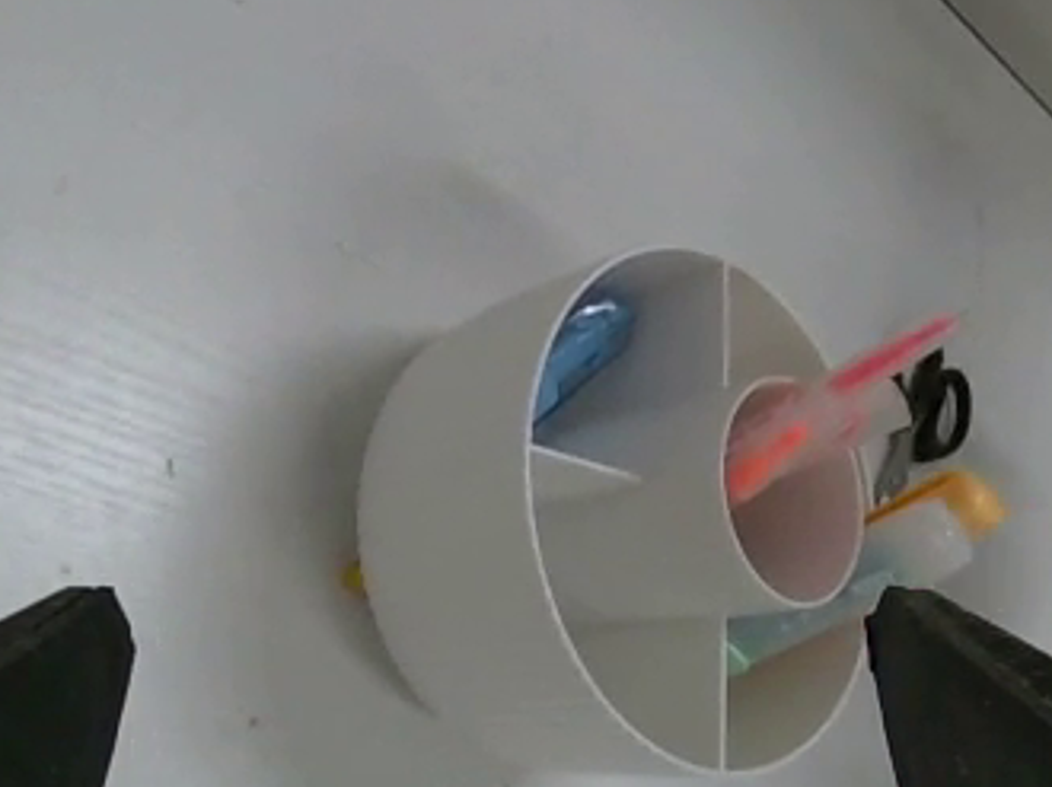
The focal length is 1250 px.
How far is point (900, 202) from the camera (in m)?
0.64
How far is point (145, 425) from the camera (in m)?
0.33
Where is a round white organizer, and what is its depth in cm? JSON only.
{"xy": [584, 578], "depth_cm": 34.4}
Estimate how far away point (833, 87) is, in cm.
61.1
